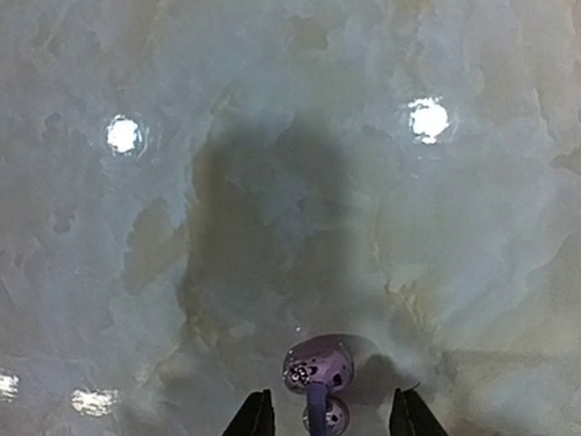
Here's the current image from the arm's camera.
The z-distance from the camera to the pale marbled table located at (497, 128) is 0.105m.
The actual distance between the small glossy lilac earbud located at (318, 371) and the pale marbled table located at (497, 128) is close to 0.075m.
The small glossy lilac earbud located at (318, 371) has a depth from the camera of 0.102m.
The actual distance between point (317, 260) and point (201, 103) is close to 0.051m.
